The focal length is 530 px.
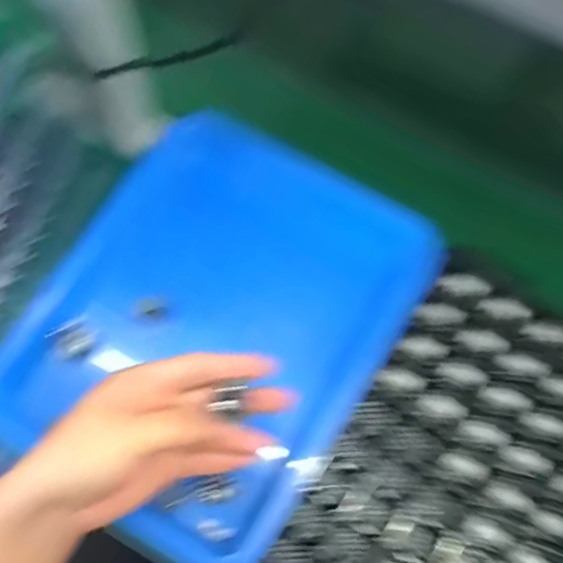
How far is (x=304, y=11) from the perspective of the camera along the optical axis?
710 mm

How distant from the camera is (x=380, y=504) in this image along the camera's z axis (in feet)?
1.269

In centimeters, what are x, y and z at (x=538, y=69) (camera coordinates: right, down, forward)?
(32.9, -26.1, 78.2)

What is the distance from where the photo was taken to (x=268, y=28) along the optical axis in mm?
701

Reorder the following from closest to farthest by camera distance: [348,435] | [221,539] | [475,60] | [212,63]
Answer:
[221,539] → [348,435] → [212,63] → [475,60]

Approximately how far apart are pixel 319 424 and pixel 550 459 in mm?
176

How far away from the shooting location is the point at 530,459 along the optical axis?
402 mm

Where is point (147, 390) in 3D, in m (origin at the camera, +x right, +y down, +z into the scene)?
(-0.082, 0.068, 0.306)

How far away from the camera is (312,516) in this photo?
0.387m

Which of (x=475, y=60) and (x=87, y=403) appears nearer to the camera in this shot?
(x=87, y=403)

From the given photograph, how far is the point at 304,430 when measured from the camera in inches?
15.89

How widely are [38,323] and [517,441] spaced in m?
0.392

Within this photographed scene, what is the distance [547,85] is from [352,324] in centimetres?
53.3

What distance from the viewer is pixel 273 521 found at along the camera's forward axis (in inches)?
14.47

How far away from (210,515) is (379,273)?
0.243m

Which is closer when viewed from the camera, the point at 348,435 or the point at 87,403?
the point at 87,403

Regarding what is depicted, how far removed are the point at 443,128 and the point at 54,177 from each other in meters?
0.544

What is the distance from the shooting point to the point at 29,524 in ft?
0.897

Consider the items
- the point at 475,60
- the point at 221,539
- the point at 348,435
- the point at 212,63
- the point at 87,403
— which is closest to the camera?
the point at 87,403

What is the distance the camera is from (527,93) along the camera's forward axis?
0.783 m

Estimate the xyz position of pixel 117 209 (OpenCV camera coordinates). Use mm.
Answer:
(-144, -57, 465)

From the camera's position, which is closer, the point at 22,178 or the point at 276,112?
the point at 22,178

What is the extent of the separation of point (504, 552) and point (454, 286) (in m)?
0.213
